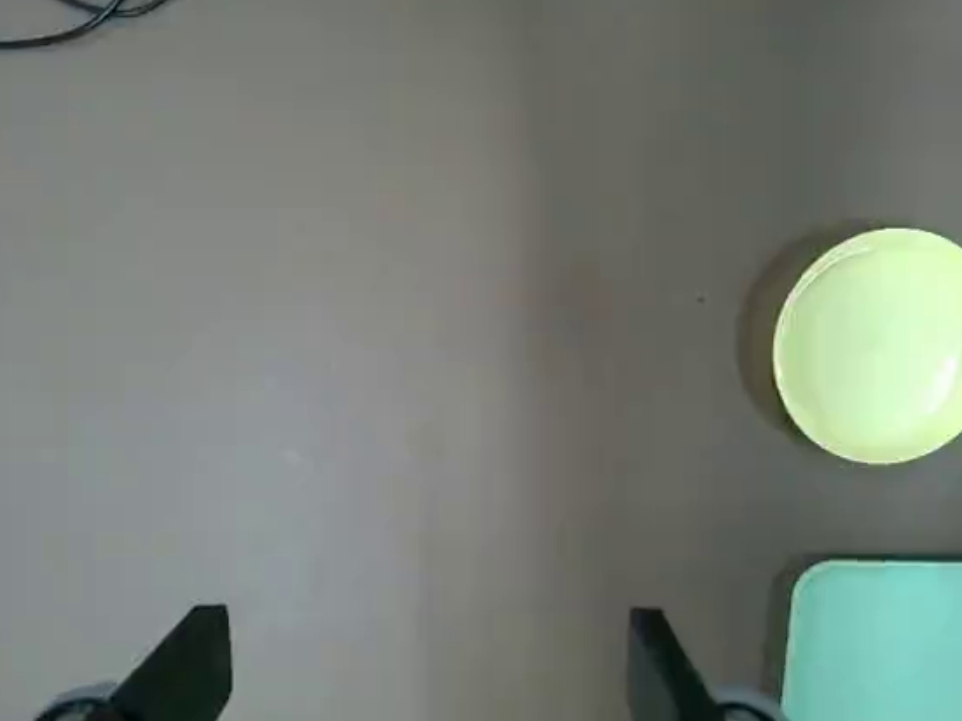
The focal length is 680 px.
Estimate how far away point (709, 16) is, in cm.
51.4
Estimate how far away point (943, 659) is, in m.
0.580
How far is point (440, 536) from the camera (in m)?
0.559
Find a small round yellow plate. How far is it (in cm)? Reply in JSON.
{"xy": [891, 327], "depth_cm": 54.3}
